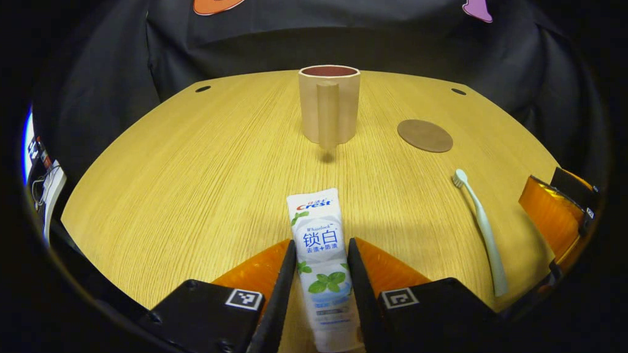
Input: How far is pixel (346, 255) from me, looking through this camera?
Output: 128 millimeters
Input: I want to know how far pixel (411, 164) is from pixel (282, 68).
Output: 533 millimeters
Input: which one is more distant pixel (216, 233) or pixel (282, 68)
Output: pixel (282, 68)
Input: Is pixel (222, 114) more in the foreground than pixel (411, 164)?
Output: no
